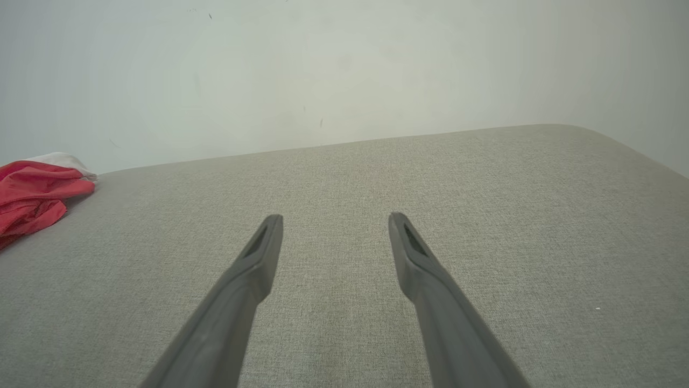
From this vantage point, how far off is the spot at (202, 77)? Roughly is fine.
The depth at the spot at (202, 77) is 61 centimetres.

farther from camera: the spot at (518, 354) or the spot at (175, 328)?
Measured from the camera, the farther of the spot at (518, 354) and the spot at (175, 328) is the spot at (175, 328).

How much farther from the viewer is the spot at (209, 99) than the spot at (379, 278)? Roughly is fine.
With the spot at (379, 278) set to zero depth, the spot at (209, 99) sits at 42 centimetres.

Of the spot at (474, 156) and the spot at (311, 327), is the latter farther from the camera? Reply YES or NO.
NO

